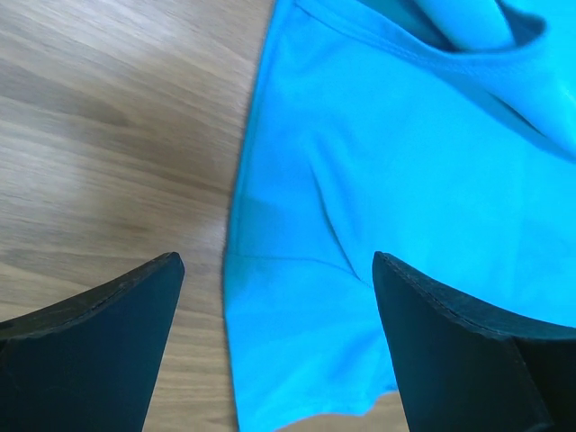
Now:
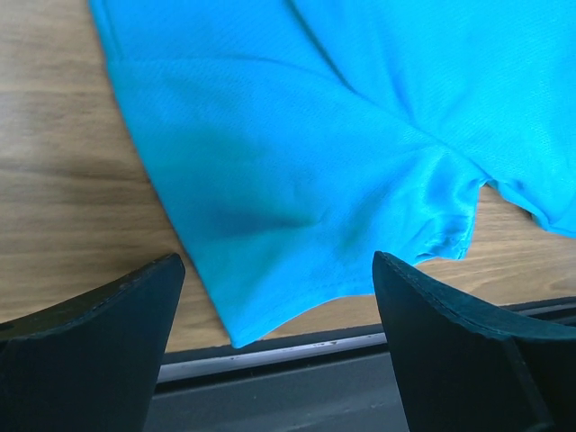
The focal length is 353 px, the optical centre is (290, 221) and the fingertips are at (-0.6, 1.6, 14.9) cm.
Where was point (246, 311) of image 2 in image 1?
[257, 413]
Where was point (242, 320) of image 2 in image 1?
[252, 420]
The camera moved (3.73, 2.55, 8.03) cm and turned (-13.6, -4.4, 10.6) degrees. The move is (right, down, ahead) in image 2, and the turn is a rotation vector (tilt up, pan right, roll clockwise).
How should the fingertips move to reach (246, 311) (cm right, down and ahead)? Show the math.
Match in image 1: (257, 413)
Lens distortion: small
Without the rotation = (257, 413) rotated by (13.6, 4.4, -10.6) degrees = (311, 316)
Shift in x = 311 - 246 = 65 px
Pixels from centre = 311 - 290 = 21 px
Depth = (focal length · move right - pixels from centre · move ahead) / shift = (353 · 3.73 - 21 · 8.03) / 65 = (1316.69 - 168.63) / 65 = 1148.06 / 65 = 17.7 cm
Right of the camera = (x - centre x) · depth / focal length = (246 - 290) · 17.7 / 353 = -2.2 cm
Down from the camera = (y - centre y) · depth / focal length = (311 - 221) · 17.7 / 353 = 4.5 cm
Offset = (right, down, depth) - fingertips = (-2.2, 4.5, 17.7) - (-0.6, 1.6, 14.9) = (-1.6, 2.9, 2.8) cm
Is that point where the fingertips would close? no
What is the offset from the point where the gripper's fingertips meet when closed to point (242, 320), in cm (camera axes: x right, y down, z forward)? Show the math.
Match in image 1: (252, 420)
Lens distortion: small
Without the rotation = (252, 420) rotated by (13.6, 4.4, -10.6) degrees = (308, 322)
Shift in x = 308 - 242 = 66 px
Pixels from centre = 308 - 290 = 18 px
Depth = (focal length · move right - pixels from centre · move ahead) / shift = (353 · 3.73 - 18 · 8.03) / 66 = (1316.69 - 144.54) / 66 = 1172.15 / 66 = 17.8 cm
Right of the camera = (x - centre x) · depth / focal length = (242 - 290) · 17.8 / 353 = -2.4 cm
Down from the camera = (y - centre y) · depth / focal length = (320 - 221) · 17.8 / 353 = 5.0 cm
Offset = (right, down, depth) - fingertips = (-2.4, 5.0, 17.8) - (-0.6, 1.6, 14.9) = (-1.8, 3.4, 2.9) cm
Is that point where the fingertips would close? no
